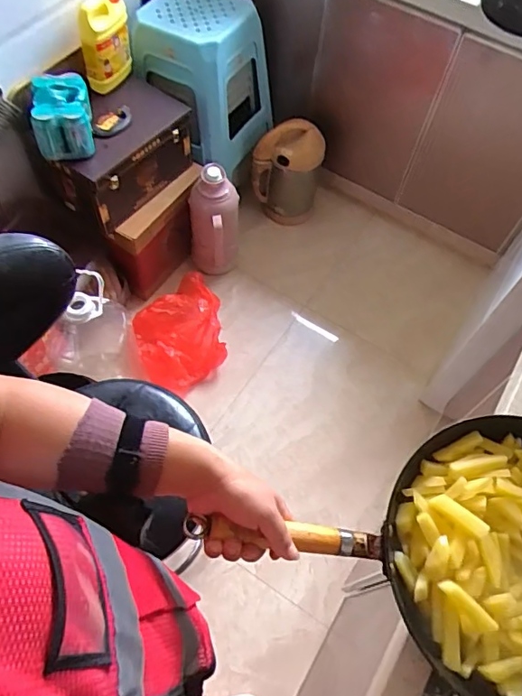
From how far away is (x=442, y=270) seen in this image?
177.4 cm

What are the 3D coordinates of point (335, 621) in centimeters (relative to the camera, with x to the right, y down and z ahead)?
(17.2, 63.3, 120.2)

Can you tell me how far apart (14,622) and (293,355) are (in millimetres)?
1350

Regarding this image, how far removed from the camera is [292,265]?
1.735 m

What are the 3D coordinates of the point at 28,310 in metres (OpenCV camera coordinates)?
(-0.322, -0.052, 0.727)

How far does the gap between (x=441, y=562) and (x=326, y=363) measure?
105.4cm

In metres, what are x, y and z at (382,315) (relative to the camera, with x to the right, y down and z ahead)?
(0.389, -0.104, 1.686)

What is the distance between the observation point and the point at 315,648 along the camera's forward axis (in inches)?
47.36

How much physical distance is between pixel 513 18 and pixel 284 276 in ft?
2.876

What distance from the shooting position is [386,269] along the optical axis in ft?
5.795

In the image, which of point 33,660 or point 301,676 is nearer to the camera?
point 33,660

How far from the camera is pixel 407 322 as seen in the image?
66.20 inches

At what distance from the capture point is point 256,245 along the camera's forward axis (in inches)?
68.40

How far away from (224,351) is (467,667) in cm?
110.1

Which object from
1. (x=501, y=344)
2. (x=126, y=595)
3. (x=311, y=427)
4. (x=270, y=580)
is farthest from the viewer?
(x=311, y=427)

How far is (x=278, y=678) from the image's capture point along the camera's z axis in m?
1.176

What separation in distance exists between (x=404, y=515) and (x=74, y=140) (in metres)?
1.100

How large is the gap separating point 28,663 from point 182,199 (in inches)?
54.05

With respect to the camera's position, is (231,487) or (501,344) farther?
(501,344)

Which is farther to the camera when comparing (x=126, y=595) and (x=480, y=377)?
(x=480, y=377)

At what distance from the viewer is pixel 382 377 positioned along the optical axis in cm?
159.3

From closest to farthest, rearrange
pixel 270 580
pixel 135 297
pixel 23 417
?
pixel 23 417 → pixel 270 580 → pixel 135 297

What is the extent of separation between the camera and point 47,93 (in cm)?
122.5
